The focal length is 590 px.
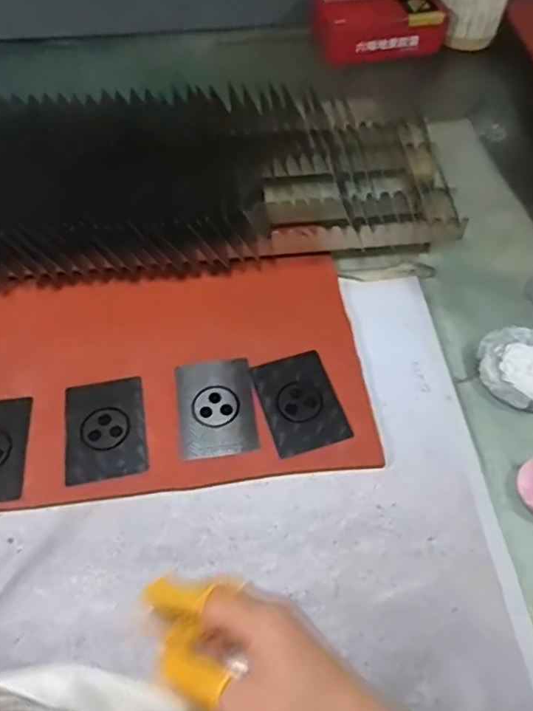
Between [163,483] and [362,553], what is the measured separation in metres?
0.156

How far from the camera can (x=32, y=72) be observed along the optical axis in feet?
2.758

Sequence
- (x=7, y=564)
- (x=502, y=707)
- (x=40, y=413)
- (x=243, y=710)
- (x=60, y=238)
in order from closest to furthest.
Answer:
(x=243, y=710) → (x=502, y=707) → (x=7, y=564) → (x=40, y=413) → (x=60, y=238)

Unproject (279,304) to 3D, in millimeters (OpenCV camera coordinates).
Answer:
(12, -47, 536)

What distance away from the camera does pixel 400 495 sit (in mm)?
442

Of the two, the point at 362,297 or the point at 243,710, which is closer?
the point at 243,710

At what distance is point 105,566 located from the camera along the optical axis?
420 mm

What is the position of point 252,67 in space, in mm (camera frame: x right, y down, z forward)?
(-18, -400, 811)

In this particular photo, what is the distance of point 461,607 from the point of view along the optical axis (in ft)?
1.310

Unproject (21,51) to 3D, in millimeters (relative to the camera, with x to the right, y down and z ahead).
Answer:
(-342, -427, 828)

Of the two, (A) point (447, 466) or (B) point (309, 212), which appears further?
(B) point (309, 212)

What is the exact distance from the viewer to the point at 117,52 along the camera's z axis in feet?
2.791

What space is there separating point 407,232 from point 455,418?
0.184 m

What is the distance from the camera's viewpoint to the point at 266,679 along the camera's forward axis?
11.07 inches

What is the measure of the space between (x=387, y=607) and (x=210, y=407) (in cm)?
19.9

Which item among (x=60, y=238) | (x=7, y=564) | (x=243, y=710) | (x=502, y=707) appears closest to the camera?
(x=243, y=710)

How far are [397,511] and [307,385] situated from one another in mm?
122

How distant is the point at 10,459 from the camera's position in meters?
0.455

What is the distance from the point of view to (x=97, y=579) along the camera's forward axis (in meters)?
0.416

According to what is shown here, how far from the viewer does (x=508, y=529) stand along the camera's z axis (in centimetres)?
43.1

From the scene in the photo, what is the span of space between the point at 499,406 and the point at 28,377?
39.9cm

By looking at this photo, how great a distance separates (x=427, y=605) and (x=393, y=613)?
0.025 meters

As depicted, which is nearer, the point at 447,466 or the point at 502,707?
the point at 502,707
